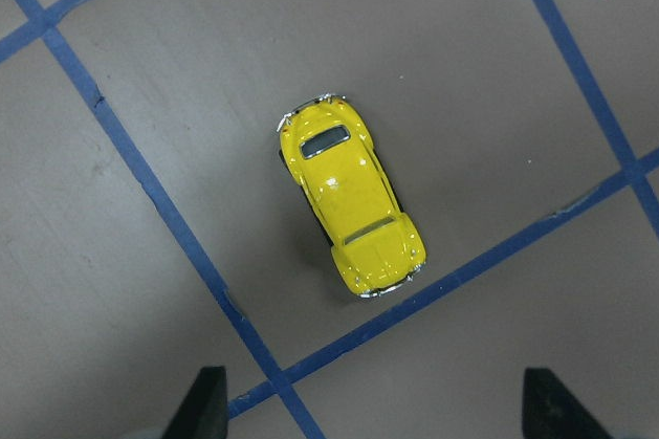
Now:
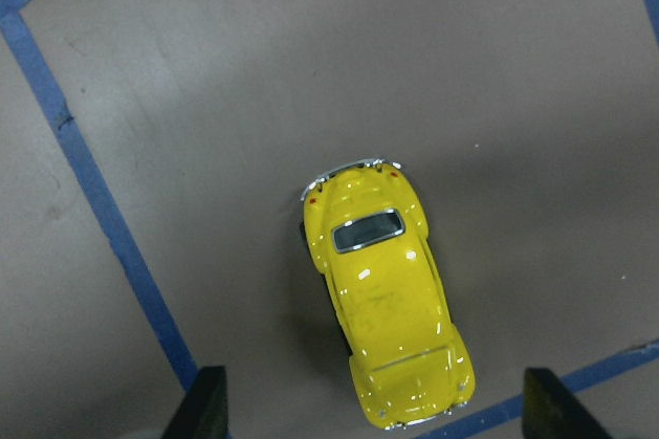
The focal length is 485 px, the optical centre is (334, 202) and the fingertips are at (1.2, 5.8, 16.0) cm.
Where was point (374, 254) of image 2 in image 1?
[330, 155]
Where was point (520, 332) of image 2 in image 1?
[458, 214]
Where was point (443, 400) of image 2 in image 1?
[402, 264]
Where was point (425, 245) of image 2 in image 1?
[370, 149]
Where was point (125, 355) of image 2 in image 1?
[164, 272]
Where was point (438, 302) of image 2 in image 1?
[381, 184]
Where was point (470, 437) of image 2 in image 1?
[435, 301]
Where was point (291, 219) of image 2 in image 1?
[273, 150]
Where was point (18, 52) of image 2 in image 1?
[58, 56]
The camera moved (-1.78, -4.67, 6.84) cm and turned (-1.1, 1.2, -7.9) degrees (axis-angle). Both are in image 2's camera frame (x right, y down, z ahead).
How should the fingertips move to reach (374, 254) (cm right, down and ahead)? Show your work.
Same point in image 1: (330, 155)
Lens distortion: small
Without the rotation = (330, 155) rotated by (1.1, -1.2, 7.9) degrees = (327, 145)
Shift in y = 145 - 254 = -109 px
Pixels from centre = 145 - 202 = -57 px
Depth = (focal length · move down - pixels from centre · move ahead) / shift = (485 · (-4.67) - (-57) · 6.84) / (-109) = (-2264.95 - (-389.88)) / (-109) = -1875.07 / (-109) = 17.2 cm
Right of the camera = (x - centre x) · depth / focal length = (374 - 334) · 17.2 / 485 = 1.4 cm
Down from the camera = (y - centre y) · depth / focal length = (254 - 202) · 17.2 / 485 = 1.8 cm
From the fingertips = (right, down, depth) - fingertips = (1.4, 1.8, 17.2) - (1.2, 5.8, 16.0) = (0.2, -4.0, 1.2) cm
Between the fingers? no
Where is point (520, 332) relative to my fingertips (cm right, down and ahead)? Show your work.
Same point in image 1: (458, 214)
Lens distortion: small
Without the rotation = (458, 214) rotated by (1.1, -1.2, 7.9) degrees = (445, 221)
Shift in y = 221 - 332 = -111 px
Pixels from centre = 221 - 202 = 19 px
Depth = (focal length · move down - pixels from centre · move ahead) / shift = (485 · (-4.67) - 19 · 6.84) / (-111) = (-2264.95 - 129.96) / (-111) = -2394.91 / (-111) = 21.6 cm
Right of the camera = (x - centre x) · depth / focal length = (520 - 334) · 21.6 / 485 = 8.3 cm
Down from the camera = (y - centre y) · depth / focal length = (332 - 202) · 21.6 / 485 = 5.8 cm
From the fingertips = (right, down, depth) - fingertips = (8.3, 5.8, 21.6) - (1.2, 5.8, 16.0) = (7.1, 0.0, 5.6) cm
Between the fingers? no
